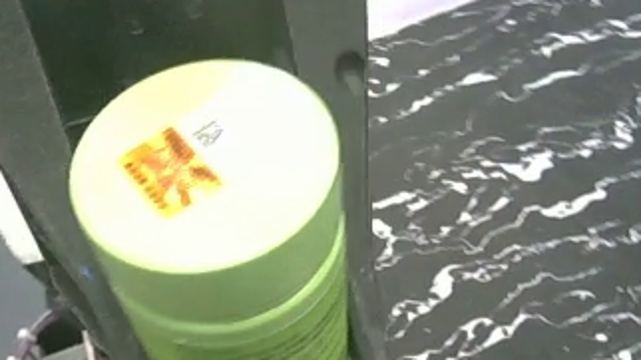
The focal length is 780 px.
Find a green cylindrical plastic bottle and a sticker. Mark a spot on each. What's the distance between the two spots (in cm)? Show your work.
Green cylindrical plastic bottle: at (206, 174), depth ≈ 14.0 cm
Sticker: at (166, 166), depth ≈ 14.3 cm
Difference in the image plane ≈ 0.8 cm
Depth difference = 14.3 - 14.0 = 0.3 cm
Total distance = √(difference in the image plane² + depth difference²) = √(0.8² + 0.3²) = 0.9 cm
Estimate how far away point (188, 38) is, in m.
0.20
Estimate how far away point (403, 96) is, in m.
0.76
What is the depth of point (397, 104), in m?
0.76
